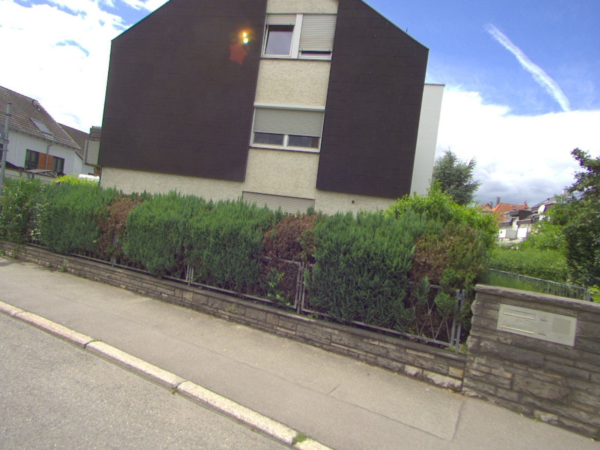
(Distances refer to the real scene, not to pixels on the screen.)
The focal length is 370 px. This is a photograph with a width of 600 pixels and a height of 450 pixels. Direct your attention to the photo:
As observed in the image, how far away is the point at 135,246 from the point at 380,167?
7262 millimetres

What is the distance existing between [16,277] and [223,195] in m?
6.36

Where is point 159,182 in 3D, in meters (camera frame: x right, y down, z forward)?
(-4.80, -1.39, 12.43)

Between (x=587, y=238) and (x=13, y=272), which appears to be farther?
(x=587, y=238)

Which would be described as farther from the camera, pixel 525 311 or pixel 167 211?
pixel 167 211

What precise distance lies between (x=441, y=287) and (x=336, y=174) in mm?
7318

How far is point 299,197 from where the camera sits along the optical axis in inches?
456

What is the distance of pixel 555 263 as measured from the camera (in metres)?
15.2

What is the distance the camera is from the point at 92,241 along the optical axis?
7123 millimetres

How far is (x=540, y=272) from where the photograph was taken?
15902 millimetres

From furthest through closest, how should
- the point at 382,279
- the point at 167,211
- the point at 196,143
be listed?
the point at 196,143, the point at 167,211, the point at 382,279

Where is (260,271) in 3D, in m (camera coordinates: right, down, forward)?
(-0.57, 0.65, 5.36)

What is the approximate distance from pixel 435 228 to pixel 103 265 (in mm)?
6053

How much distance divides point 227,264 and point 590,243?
1261 cm

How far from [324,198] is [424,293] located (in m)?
7.31

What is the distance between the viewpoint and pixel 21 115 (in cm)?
3200

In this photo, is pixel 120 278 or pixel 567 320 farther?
pixel 120 278

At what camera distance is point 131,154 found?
12434 mm

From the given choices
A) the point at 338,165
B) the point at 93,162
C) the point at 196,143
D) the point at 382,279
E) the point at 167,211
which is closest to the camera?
the point at 382,279

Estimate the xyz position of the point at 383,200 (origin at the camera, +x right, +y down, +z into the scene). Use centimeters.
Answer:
(247, -71, 1114)

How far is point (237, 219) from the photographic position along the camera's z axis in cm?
573

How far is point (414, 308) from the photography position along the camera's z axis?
4.45 m

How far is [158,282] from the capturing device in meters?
6.17
